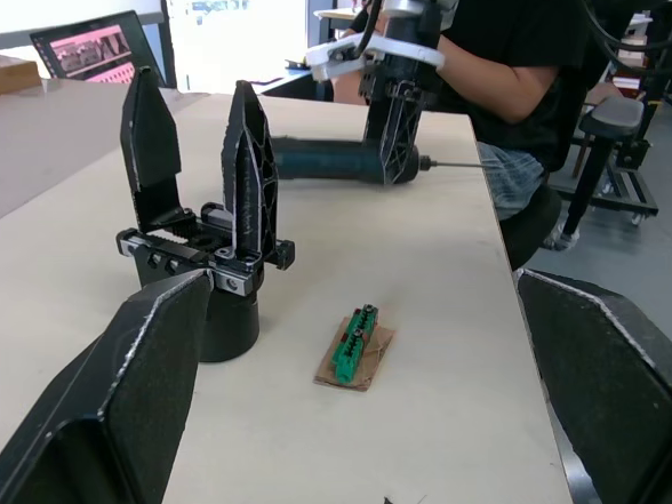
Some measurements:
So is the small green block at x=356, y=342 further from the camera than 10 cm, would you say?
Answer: yes
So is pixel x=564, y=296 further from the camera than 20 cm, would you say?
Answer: no
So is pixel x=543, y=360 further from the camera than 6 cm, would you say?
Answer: yes
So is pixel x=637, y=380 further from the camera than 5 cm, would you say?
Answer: yes
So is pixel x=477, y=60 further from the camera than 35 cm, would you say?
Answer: yes
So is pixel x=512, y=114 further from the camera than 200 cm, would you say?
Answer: no
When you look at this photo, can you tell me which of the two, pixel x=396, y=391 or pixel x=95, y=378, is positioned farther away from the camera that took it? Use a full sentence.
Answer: Given pixel x=396, y=391 and pixel x=95, y=378, the farther one from the lens is pixel x=396, y=391.
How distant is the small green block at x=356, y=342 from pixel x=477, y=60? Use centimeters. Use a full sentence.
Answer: The distance of pixel x=477, y=60 from the small green block at x=356, y=342 is about 77.0 cm.
